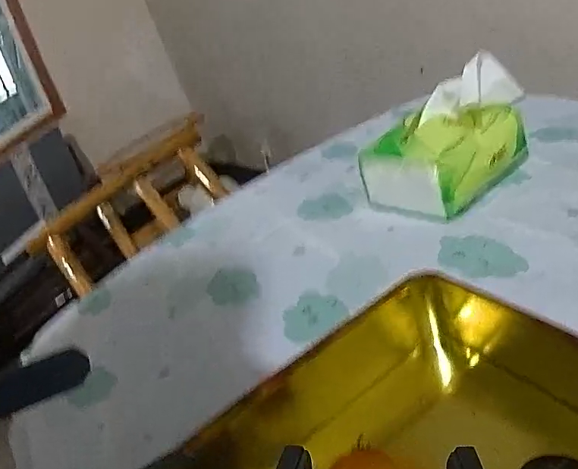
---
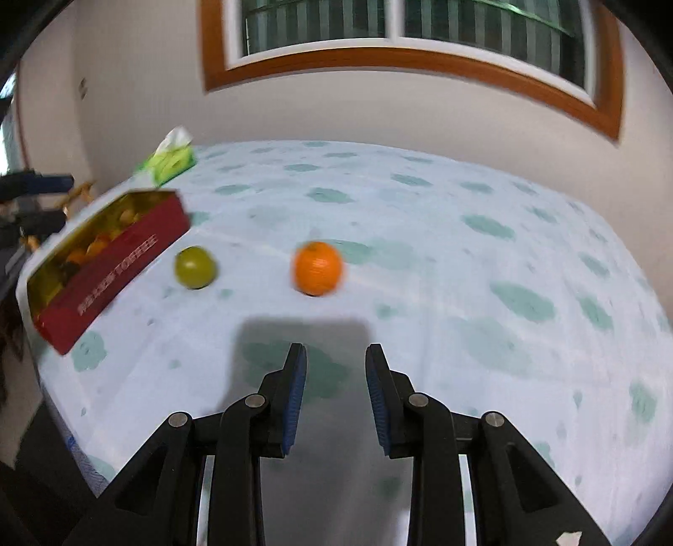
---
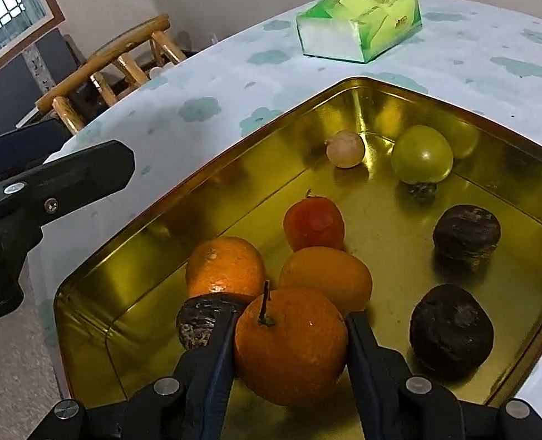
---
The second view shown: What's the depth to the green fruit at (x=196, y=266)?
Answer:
Roughly 7.4 in.
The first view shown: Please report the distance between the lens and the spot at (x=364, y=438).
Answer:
Roughly 8.2 in.
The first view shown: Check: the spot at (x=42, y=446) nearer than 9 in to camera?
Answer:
Nope.
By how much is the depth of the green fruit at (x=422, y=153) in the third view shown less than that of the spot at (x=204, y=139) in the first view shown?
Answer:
106.0 in.
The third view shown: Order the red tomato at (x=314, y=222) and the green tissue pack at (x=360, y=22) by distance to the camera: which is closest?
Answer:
The red tomato.
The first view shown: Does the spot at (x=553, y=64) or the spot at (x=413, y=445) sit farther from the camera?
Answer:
The spot at (x=553, y=64).
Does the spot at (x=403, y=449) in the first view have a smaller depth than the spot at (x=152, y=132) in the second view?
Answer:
Yep.
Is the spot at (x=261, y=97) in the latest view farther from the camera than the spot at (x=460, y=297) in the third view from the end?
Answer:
Yep.
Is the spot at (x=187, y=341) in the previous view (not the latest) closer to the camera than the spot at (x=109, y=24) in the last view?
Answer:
Yep.
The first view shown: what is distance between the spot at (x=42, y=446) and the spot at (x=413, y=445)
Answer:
Roughly 11.6 in.
